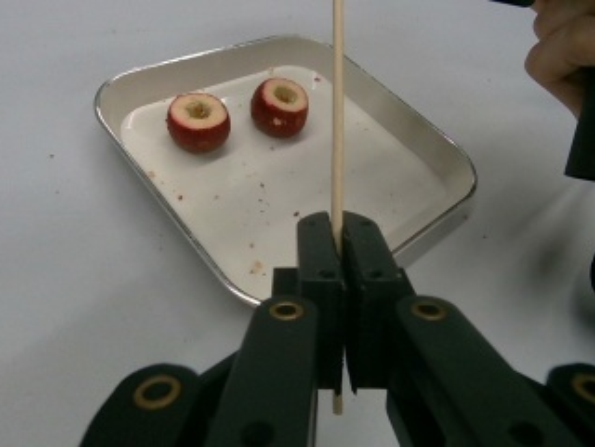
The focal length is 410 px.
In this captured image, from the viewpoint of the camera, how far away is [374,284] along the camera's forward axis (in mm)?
73

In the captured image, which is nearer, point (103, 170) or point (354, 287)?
point (354, 287)

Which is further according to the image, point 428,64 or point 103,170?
point 428,64

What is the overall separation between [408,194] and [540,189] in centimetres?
9.3

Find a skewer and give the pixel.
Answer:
(337, 112)

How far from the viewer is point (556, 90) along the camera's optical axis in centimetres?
13.8

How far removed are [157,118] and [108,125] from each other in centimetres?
3.5

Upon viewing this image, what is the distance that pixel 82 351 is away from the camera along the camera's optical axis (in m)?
0.134

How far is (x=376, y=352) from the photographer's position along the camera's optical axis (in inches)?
2.96

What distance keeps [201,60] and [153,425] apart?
207 millimetres

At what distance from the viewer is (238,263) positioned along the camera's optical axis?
0.164 meters

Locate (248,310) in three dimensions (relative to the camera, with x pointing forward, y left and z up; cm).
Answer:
(15.5, 1.9, -3.3)

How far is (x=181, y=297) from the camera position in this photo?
0.153 m

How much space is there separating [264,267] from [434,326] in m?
0.107

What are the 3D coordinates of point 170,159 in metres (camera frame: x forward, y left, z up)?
(0.190, 0.060, 0.030)

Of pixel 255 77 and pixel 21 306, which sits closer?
pixel 21 306

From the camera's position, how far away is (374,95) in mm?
240

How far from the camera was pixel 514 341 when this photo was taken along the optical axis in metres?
0.173
